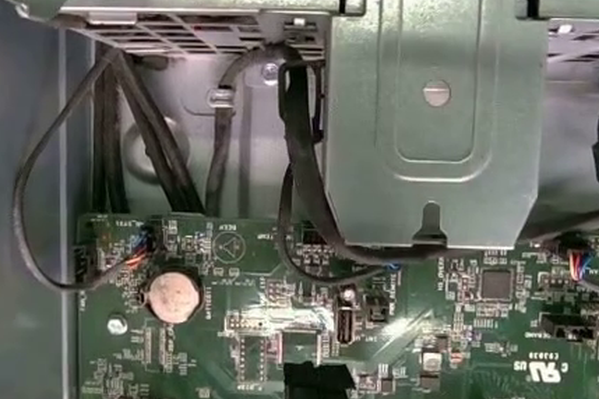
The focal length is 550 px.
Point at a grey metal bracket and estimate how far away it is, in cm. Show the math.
Pixel: (437, 76)
Edges: (331, 47), (545, 53)
Span in pixels = √((545 − 331)² + (53 − 47)²) = 214 px
True span ≈ 4.7 cm
Distance from the camera = focal length × true span / span in pixels = 550 × 4.7 / 214 = 12.1 cm
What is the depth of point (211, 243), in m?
0.21
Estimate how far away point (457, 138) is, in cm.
12.5
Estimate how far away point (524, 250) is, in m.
0.21
